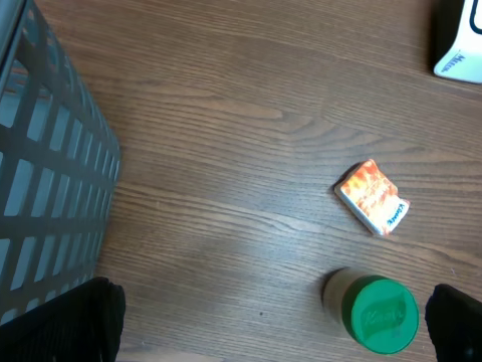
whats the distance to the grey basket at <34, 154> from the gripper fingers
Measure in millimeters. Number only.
139
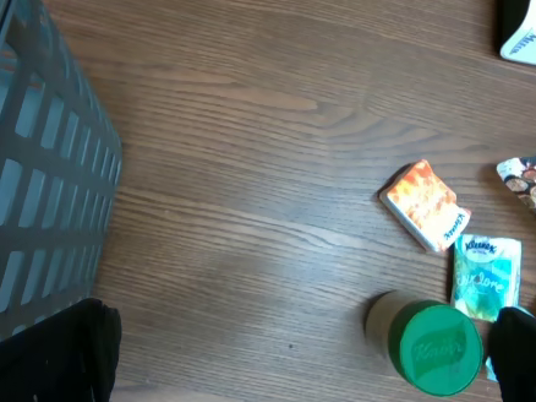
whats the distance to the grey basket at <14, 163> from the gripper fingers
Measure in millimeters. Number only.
134
